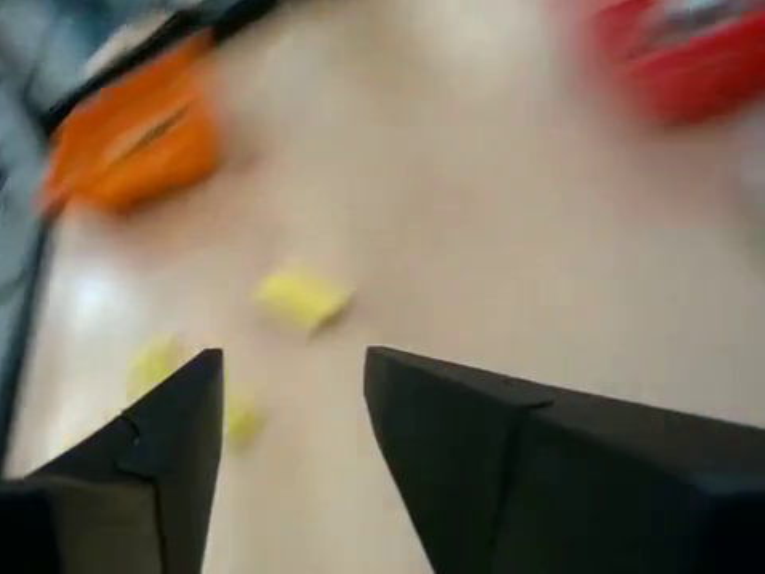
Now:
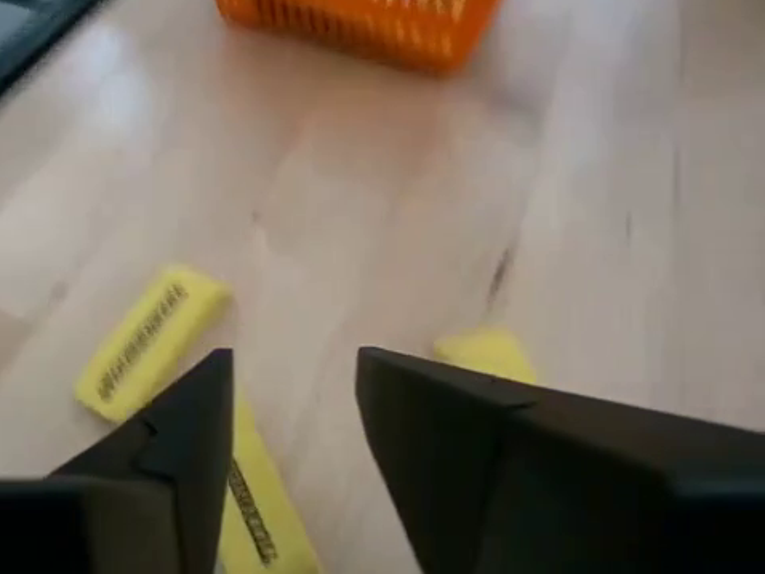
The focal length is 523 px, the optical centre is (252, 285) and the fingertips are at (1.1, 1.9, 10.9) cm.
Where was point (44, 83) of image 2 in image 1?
[42, 319]
